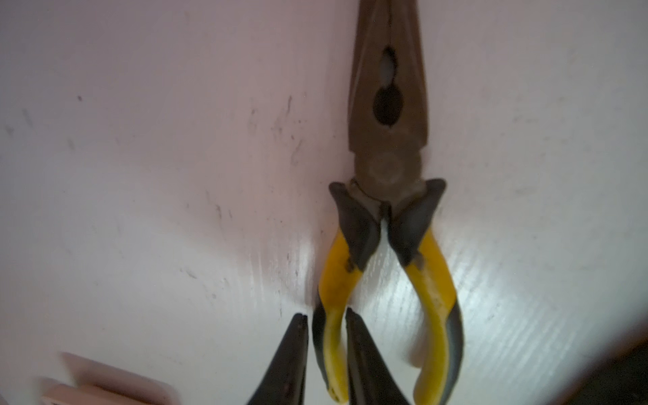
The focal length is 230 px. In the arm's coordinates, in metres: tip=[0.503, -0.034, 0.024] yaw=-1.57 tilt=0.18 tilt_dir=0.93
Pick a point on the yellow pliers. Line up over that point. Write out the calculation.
Yellow pliers: pixel (374, 125)
Where the gripper would land: (324, 327)
Gap right in the picture ≈ 0.014 m
Gap up in the picture ≈ 0.077 m
Picture right, in the arm's axes = (cos(yaw), sin(yaw)) = (cos(-1.57), sin(-1.57)) = (0.001, -1.000)
Picture up, in the arm's axes = (-sin(yaw), cos(yaw)) = (1.000, 0.001)
Move = gap right × picture right + gap up × picture up = 0.014 × (0.001, -1.000) + 0.077 × (1.000, 0.001) = (0.077, -0.014) m
Target = tip + move = (0.503, -0.034) + (0.077, -0.014) = (0.580, -0.048) m
Distance to move = √(0.077² + (-0.014)²) = 0.078 m
Lined up to begin with (within 0.02 m)? 0.078 ≥ 0.02, so no
